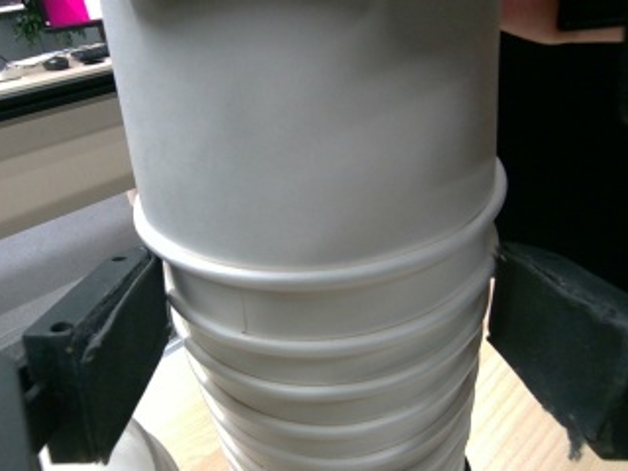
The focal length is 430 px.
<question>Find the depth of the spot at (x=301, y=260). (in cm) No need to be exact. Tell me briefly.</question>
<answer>Estimated at 7 cm.</answer>
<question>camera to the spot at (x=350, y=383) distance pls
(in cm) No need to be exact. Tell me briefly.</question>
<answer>The spot at (x=350, y=383) sits about 8 cm away.</answer>
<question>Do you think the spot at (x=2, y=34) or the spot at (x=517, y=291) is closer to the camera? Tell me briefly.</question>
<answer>The spot at (x=517, y=291) is closer to the camera.</answer>
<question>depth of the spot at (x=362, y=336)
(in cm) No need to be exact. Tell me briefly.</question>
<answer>It's roughly 7 cm from the lens.</answer>
